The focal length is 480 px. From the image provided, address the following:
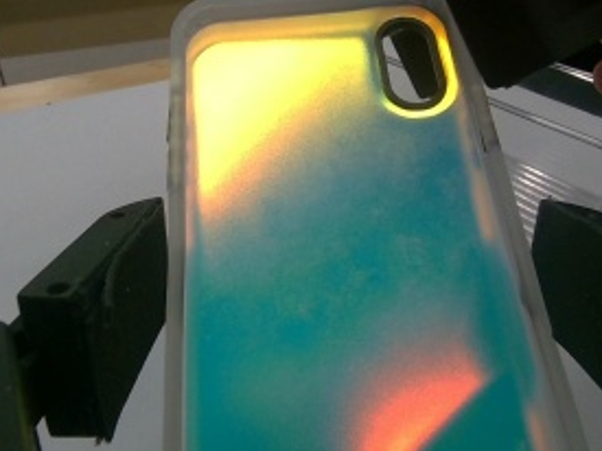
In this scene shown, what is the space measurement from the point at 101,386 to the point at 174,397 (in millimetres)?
14

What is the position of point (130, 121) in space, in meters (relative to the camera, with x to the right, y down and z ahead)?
(-0.128, -0.078, 0.354)

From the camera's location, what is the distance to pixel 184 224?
9.1 centimetres

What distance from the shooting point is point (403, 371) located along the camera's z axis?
80mm

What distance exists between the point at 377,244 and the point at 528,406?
0.120ft

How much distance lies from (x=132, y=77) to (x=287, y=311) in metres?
0.444

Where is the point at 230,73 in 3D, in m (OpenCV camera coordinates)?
(-0.015, -0.033, 0.102)

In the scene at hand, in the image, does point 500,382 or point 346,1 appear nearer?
point 500,382

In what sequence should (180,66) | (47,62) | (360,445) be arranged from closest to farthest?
(360,445) → (180,66) → (47,62)

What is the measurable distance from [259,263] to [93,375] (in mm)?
33

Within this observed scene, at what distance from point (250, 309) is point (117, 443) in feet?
0.381

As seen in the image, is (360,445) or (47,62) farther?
(47,62)

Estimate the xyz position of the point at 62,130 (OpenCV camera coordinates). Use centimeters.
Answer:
(-17.0, -6.8, 33.7)

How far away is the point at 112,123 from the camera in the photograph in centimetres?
34.8

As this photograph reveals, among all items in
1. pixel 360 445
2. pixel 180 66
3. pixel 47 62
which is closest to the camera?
pixel 360 445

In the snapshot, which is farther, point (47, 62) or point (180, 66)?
point (47, 62)

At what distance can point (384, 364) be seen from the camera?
0.263ft

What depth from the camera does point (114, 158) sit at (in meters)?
0.311

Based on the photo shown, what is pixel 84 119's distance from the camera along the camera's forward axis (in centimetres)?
35.1

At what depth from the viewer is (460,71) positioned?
9.8 centimetres

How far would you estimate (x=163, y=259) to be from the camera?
9.2cm

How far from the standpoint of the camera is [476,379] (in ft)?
0.260

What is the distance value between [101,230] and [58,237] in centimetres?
18.8
